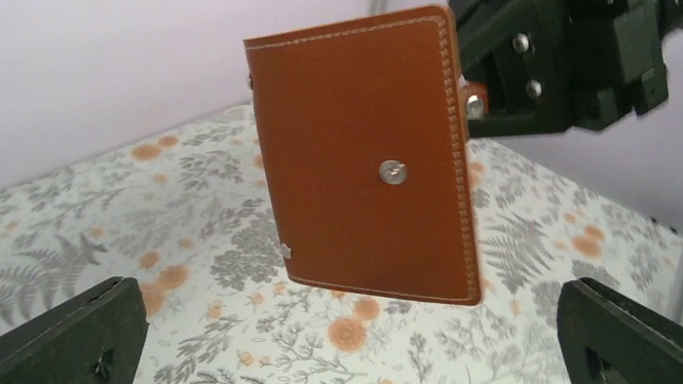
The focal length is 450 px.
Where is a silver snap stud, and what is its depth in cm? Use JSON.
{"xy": [391, 170], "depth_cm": 15.0}
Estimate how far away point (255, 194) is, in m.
0.626
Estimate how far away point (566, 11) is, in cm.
18.1
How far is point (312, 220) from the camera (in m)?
0.176
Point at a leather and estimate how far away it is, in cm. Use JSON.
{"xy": [358, 102], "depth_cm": 14.7}
